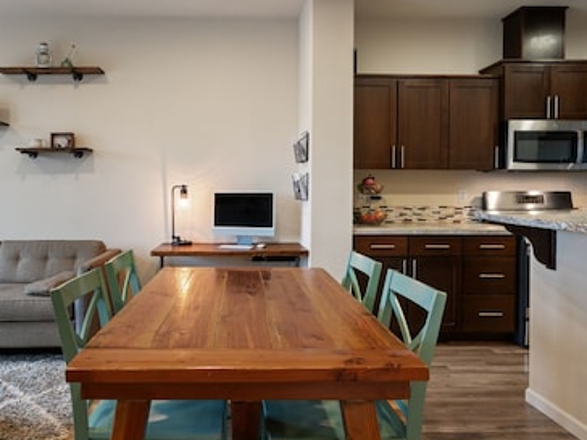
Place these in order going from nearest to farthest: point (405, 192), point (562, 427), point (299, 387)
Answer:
point (299, 387) → point (562, 427) → point (405, 192)

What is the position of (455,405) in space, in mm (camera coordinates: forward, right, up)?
(2625, 895, -1044)

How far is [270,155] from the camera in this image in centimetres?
395

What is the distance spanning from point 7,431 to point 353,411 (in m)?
1.89

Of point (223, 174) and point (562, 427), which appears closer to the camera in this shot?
point (562, 427)

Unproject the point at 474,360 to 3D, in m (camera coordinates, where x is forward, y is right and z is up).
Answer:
(3.33, 1.27, -1.00)

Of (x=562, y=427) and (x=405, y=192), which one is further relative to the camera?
(x=405, y=192)

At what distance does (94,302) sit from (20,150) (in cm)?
278

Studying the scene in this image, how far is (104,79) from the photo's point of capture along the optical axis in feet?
12.2

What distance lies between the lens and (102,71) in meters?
3.64

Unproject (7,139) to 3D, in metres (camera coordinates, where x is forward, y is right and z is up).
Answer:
(3.63, -2.60, 0.73)

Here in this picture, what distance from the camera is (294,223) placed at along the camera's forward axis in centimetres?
403

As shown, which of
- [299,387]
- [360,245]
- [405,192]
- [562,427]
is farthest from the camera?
[405,192]

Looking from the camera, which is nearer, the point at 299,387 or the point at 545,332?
the point at 299,387

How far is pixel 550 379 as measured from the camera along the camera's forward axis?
2551mm

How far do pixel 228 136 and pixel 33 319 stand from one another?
2.17m

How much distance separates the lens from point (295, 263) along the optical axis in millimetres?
3744

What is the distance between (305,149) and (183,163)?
1.17 m

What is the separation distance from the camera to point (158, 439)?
1302 millimetres

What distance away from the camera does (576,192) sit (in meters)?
4.30

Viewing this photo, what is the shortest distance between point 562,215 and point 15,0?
4.07 meters

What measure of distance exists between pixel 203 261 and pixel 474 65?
10.1ft

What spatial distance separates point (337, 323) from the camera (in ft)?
4.54
